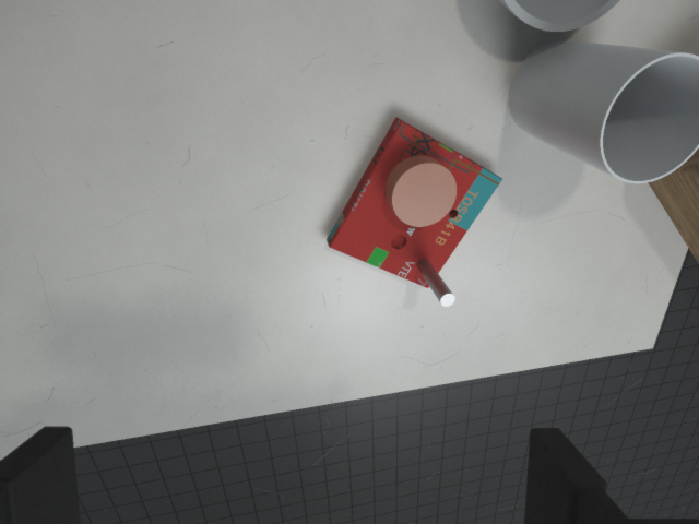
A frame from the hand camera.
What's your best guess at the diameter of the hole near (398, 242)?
around 0.8 centimetres

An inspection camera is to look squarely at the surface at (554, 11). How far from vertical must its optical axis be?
around 74 deg

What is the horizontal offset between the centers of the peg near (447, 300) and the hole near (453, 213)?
around 3.2 centimetres

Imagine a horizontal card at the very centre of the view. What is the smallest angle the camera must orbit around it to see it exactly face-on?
around 31 deg

